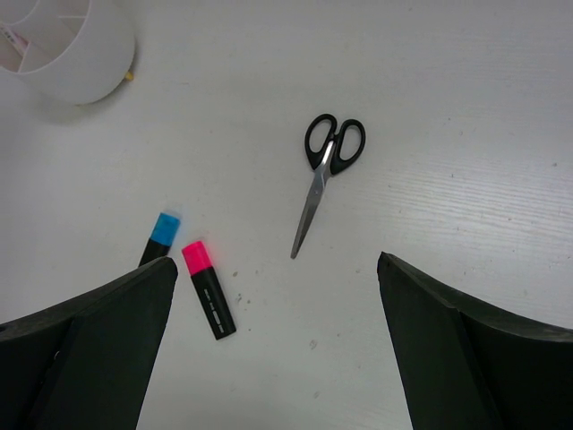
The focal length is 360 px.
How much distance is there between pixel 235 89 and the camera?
428 millimetres

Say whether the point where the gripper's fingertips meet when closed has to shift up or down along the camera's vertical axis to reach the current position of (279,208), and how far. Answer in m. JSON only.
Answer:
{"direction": "up", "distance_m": 0.029}

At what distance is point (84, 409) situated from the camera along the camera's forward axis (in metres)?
0.084

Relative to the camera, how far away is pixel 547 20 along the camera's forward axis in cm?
34.8

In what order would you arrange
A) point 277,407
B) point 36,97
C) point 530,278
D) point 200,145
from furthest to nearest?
point 36,97, point 200,145, point 277,407, point 530,278

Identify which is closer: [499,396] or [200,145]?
[499,396]

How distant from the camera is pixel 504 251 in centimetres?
31.7

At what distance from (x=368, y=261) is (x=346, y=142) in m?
0.126

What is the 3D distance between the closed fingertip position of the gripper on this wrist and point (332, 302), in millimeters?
214

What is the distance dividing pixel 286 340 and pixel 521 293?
8.61 inches

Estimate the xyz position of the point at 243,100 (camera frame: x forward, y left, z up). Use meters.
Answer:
(0.421, 0.053, 0.139)

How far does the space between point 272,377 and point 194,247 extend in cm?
15.5

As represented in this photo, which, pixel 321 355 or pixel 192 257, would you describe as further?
pixel 192 257

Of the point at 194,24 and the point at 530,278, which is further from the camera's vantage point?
the point at 194,24

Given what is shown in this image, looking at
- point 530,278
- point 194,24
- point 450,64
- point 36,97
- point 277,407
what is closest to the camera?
point 530,278

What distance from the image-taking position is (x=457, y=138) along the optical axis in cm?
34.8

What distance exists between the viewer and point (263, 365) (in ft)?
1.154

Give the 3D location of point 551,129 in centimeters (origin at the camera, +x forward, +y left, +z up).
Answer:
(32.7, -24.6, 8.2)

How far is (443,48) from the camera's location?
0.370 meters

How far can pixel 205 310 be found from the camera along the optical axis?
1.206 feet

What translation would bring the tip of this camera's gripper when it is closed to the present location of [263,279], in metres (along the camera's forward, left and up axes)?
(0.221, 0.020, -0.045)

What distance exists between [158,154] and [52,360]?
15.64 inches

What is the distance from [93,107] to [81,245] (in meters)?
0.192

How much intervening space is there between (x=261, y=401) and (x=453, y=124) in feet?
1.094

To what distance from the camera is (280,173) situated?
0.390 m

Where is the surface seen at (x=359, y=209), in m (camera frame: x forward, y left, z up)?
(0.359, -0.072, 0.008)

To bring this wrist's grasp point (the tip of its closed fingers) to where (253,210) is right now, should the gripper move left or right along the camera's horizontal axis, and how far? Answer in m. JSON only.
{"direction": "left", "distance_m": 0.033}
